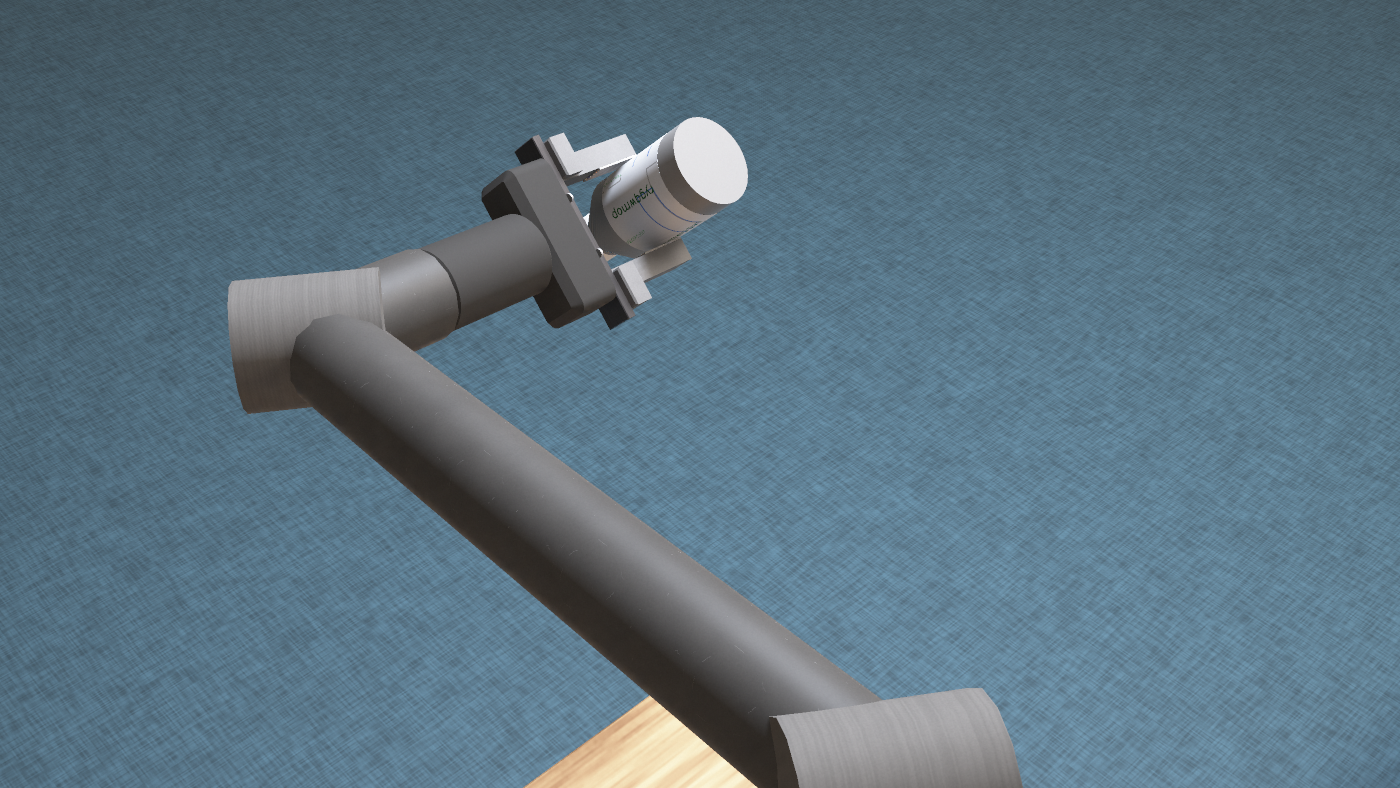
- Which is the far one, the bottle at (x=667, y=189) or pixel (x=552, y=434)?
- pixel (x=552, y=434)
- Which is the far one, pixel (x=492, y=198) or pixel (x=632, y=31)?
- pixel (x=632, y=31)
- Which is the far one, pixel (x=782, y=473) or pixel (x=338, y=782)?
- pixel (x=782, y=473)
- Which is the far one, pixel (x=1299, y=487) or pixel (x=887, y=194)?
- pixel (x=887, y=194)
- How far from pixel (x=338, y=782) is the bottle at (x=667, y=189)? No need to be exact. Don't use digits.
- one hundred eleven centimetres
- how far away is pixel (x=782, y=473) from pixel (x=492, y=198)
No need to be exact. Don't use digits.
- one hundred thirty-three centimetres
